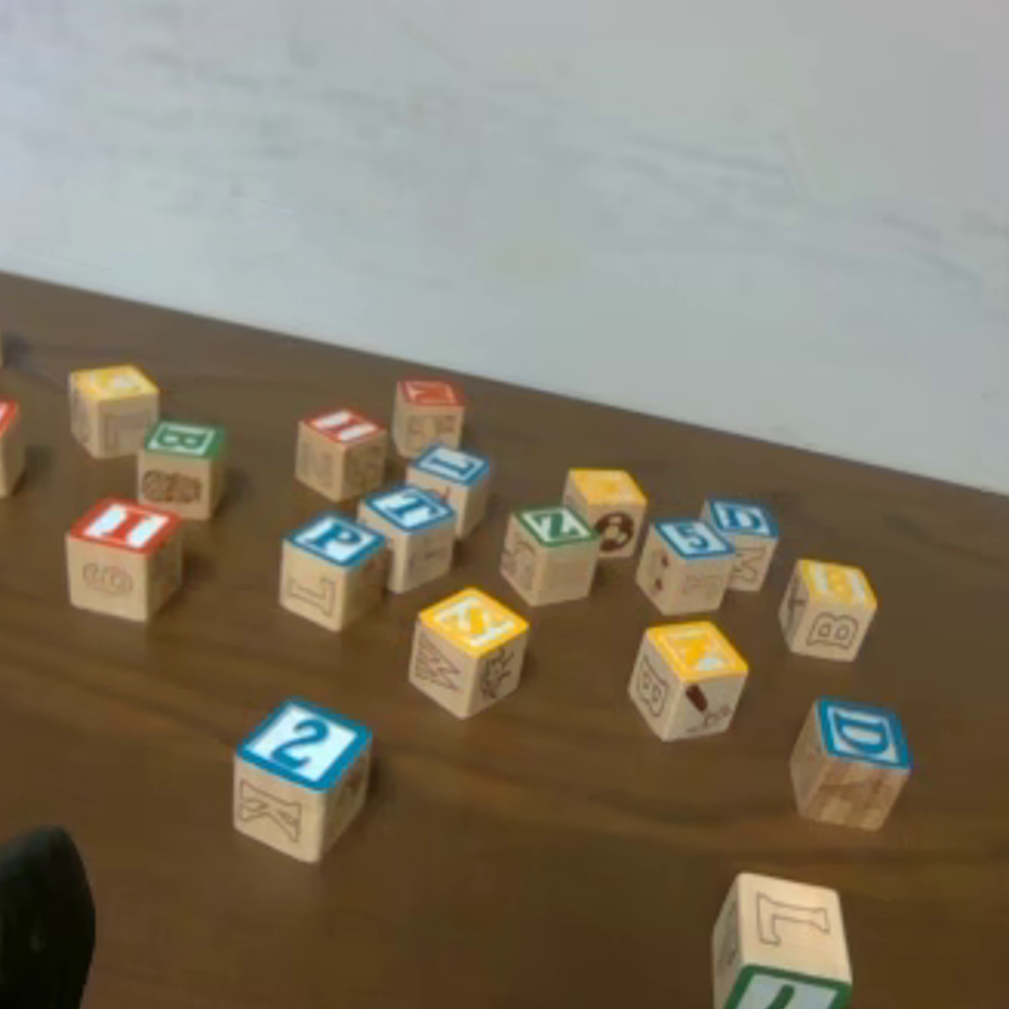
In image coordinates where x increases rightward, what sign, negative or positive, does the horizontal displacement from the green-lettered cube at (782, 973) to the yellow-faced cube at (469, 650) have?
negative
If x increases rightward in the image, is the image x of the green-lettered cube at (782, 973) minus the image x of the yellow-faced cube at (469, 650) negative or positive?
positive
